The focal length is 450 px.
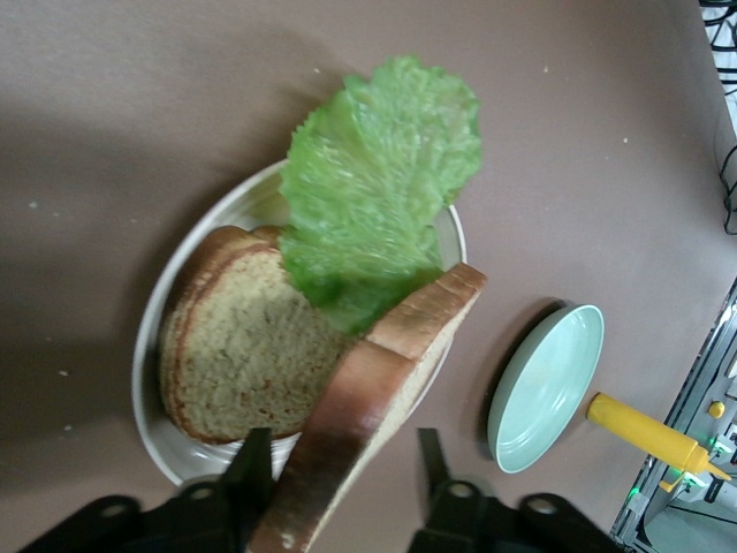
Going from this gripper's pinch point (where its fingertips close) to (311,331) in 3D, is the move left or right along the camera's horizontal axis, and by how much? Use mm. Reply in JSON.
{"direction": "left", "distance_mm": 20}

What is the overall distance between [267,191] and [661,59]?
0.438 m

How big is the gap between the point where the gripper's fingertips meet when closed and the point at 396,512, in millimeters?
273

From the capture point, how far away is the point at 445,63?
250 millimetres

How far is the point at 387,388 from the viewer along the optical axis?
0.423 ft

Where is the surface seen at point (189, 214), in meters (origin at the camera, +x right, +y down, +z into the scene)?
(-0.077, -0.028, 0.187)

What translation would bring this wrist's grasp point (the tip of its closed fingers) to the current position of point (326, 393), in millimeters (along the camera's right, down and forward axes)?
(-3, -30, -36)

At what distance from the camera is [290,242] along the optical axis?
0.186 m

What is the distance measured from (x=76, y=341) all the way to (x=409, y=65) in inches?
6.75

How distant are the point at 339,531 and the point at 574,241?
0.338 metres

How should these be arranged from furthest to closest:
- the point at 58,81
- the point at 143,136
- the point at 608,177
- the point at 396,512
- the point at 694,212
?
the point at 694,212 > the point at 608,177 > the point at 396,512 > the point at 143,136 > the point at 58,81

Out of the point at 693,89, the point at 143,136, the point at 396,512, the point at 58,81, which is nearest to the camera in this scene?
the point at 58,81

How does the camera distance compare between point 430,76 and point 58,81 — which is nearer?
point 58,81

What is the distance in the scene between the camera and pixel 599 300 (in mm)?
543

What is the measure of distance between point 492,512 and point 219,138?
0.548 feet

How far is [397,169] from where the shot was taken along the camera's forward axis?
0.619ft

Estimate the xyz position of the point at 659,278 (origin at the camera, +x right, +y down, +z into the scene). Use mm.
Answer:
(446, -5, 689)

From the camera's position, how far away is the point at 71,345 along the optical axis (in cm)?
17.4

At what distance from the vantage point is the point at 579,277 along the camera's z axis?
47.7 centimetres

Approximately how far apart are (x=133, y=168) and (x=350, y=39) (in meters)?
0.114

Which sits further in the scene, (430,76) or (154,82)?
(430,76)

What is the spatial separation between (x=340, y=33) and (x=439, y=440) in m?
0.179

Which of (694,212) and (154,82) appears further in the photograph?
(694,212)

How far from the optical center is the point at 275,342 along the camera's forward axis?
209mm

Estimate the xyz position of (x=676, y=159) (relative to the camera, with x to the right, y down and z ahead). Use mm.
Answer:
(380, -152, 552)

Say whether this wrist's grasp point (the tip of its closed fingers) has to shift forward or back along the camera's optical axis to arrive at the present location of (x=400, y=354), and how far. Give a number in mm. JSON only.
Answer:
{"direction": "back", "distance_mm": 26}

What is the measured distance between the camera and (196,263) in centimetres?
17.7
